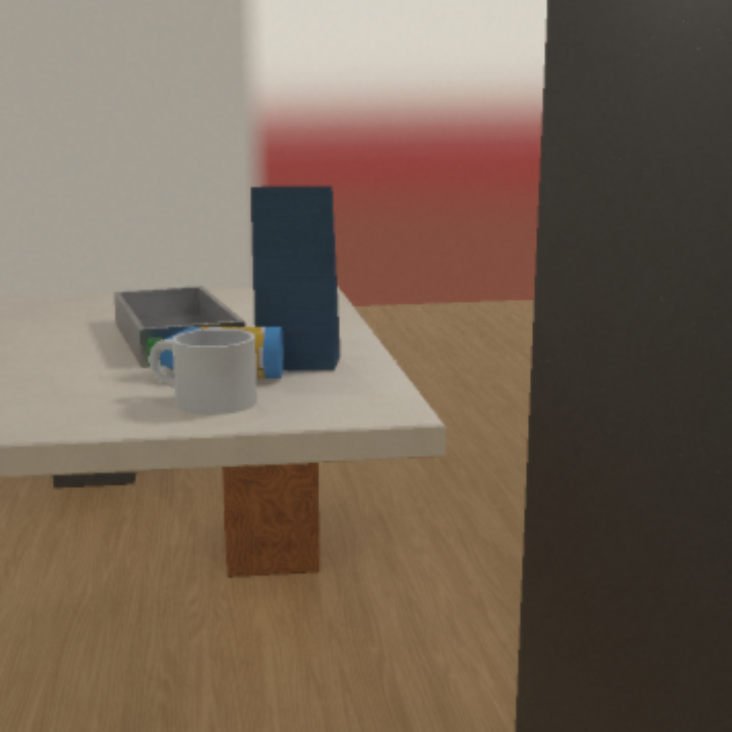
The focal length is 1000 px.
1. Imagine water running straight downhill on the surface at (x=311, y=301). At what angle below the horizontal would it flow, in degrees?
approximately 90 degrees
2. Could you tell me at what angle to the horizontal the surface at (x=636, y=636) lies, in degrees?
approximately 90 degrees
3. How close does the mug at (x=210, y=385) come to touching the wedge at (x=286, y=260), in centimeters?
approximately 8.6cm
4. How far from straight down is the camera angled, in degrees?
approximately 75 degrees
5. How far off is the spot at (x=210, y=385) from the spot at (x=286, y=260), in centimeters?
approximately 18.9cm
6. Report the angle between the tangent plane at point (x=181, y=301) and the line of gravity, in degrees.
approximately 0 degrees
